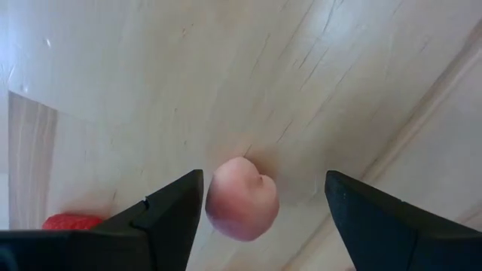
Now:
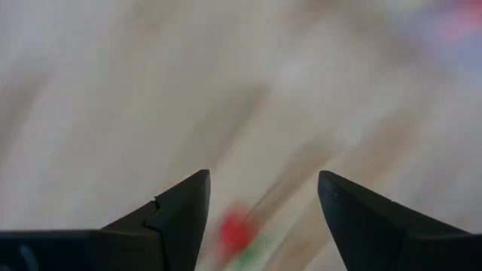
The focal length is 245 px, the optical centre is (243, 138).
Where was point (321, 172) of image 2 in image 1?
on the gripper
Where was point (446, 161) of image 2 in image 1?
out of view
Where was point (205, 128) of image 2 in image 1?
[354, 143]
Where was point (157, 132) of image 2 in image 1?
[271, 155]
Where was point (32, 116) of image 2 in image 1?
[89, 145]
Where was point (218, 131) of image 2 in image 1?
[378, 147]
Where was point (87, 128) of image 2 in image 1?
[165, 156]
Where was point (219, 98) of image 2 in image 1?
[386, 87]
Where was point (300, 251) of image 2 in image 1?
out of view
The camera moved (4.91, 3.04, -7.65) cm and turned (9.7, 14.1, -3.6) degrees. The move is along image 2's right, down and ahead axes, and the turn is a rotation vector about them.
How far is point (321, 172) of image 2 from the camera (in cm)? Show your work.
Same point in image 1: it moves with the camera, so can't triangulate
Depth by eye ~ 10.7 cm
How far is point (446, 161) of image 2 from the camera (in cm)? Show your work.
Same point in image 1: out of view, so can't triangulate
Depth by eye ~ 22.9 cm
